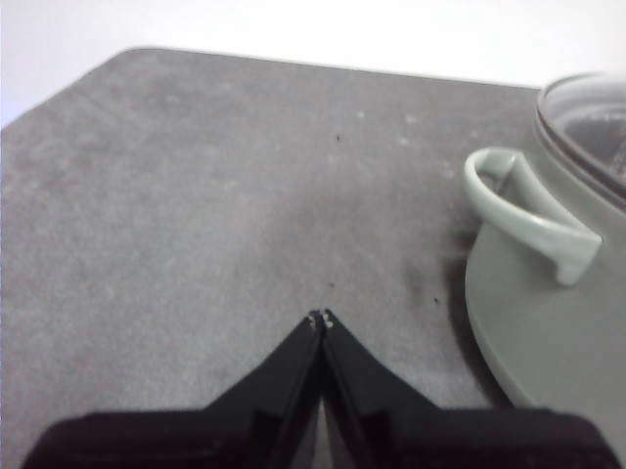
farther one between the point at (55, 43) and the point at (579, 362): the point at (55, 43)
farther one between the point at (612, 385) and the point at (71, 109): the point at (71, 109)
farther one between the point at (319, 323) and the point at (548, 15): the point at (548, 15)
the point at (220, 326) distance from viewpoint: 27 cm
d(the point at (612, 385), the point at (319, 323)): 13 cm
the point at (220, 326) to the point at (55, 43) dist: 65 cm
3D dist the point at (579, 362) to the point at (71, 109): 54 cm
